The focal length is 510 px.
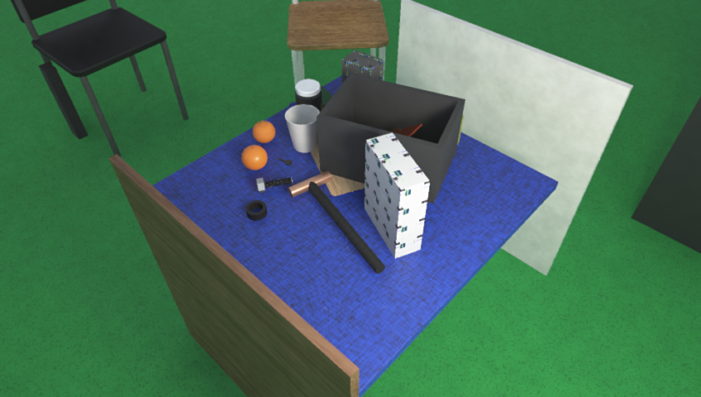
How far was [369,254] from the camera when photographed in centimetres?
108.2

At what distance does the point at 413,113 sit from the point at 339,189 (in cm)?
27.3

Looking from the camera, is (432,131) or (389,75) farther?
(389,75)

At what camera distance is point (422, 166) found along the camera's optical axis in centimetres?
115.1

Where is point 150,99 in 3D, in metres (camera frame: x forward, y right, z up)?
(2.688, -1.057, 0.521)

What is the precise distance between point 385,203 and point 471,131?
2.685 ft

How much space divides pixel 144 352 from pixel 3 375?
436mm

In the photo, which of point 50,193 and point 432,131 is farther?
point 50,193

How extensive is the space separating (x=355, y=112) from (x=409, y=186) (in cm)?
47.1

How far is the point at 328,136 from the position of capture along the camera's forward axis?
3.960 ft

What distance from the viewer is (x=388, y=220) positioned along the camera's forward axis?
1.07 meters

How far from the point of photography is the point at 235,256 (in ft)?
3.65

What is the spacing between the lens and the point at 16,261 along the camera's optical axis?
195.0 cm

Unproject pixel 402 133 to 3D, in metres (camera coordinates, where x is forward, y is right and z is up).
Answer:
(1.236, 0.125, 0.157)

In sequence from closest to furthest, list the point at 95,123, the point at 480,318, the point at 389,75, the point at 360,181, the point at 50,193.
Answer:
the point at 360,181 → the point at 480,318 → the point at 50,193 → the point at 95,123 → the point at 389,75

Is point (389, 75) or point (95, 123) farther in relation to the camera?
point (389, 75)

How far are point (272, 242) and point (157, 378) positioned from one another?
0.81 m

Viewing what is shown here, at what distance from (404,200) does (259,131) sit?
0.53 meters

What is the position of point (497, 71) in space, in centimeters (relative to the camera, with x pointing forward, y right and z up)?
(155.5, 44.7, 38.7)

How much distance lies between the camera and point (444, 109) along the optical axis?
1.25m

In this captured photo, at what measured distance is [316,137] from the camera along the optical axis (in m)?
1.33

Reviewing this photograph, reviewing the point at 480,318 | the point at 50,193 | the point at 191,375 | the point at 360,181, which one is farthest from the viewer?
the point at 50,193

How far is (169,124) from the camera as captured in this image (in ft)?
8.33
